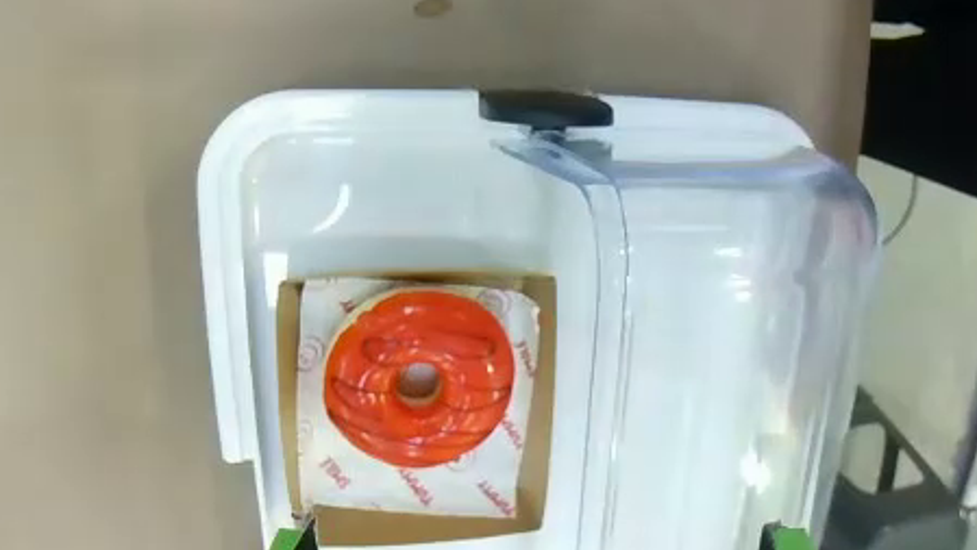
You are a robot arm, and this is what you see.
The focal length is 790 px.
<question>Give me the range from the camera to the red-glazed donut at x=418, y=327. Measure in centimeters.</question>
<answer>35.7 cm</answer>
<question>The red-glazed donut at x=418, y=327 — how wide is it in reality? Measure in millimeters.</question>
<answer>88 mm</answer>
